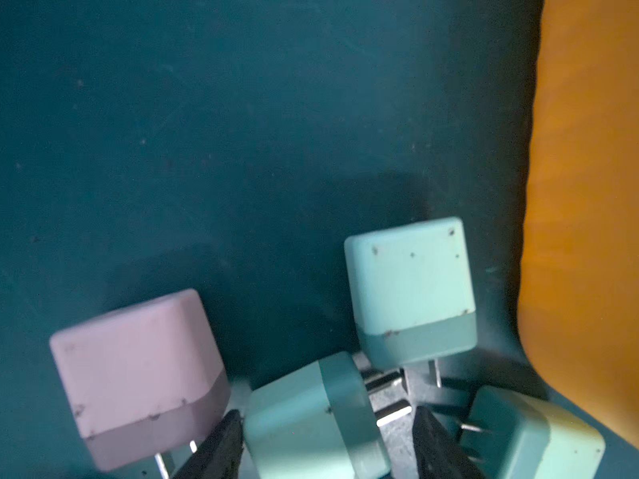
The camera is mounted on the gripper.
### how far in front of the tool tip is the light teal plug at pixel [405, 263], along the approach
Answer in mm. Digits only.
17

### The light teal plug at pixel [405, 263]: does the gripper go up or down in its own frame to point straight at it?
up

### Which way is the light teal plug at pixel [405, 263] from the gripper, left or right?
right

